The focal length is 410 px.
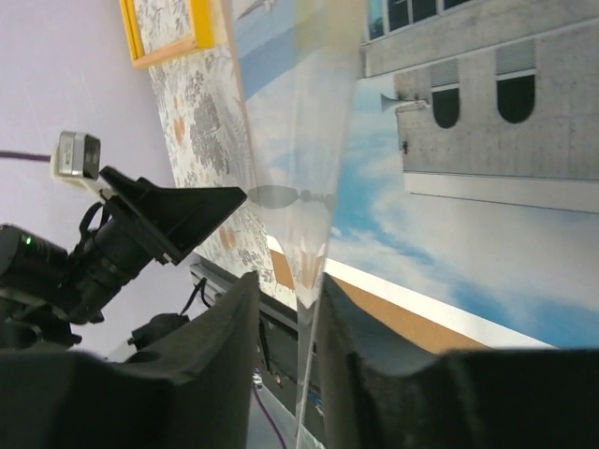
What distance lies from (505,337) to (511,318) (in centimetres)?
1.2

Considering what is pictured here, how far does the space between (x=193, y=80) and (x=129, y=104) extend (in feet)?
1.08

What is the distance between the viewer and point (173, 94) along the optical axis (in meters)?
0.64

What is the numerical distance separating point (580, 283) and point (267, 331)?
40.3cm

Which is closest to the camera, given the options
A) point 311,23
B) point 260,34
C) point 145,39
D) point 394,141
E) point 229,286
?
point 394,141

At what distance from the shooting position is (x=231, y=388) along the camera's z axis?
2.65 inches

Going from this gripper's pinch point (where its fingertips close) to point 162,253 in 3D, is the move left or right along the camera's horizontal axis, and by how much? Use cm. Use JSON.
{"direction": "left", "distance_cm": 11.5}

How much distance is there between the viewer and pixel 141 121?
2.653 feet

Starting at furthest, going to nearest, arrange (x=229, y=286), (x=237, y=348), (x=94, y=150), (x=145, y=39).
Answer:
(x=145, y=39) → (x=229, y=286) → (x=94, y=150) → (x=237, y=348)

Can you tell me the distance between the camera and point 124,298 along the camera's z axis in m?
0.83

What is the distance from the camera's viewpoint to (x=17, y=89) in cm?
71.0

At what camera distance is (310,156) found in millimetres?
312

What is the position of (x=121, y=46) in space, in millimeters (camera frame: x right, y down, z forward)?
(-350, -349, 782)

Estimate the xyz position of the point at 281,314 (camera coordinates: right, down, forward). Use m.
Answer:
(-0.021, 0.104, 0.466)

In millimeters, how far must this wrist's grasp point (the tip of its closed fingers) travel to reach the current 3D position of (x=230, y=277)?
477

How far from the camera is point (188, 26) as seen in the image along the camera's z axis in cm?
49.6

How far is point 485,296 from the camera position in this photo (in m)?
0.20

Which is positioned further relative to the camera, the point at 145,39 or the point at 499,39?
the point at 145,39

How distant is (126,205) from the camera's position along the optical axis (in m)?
0.34

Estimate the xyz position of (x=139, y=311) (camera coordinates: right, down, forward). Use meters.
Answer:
(-0.338, 0.185, 0.843)

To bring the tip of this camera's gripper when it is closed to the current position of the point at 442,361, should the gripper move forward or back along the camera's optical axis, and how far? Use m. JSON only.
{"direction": "back", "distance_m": 0.116}

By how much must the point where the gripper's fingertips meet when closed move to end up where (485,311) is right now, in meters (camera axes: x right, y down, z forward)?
(0.097, 0.023, 0.053)

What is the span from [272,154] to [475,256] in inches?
8.50

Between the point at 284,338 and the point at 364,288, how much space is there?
8.08 inches

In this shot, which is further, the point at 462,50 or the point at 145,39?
the point at 145,39

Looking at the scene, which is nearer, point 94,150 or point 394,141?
point 394,141

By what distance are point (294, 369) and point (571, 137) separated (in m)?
0.39
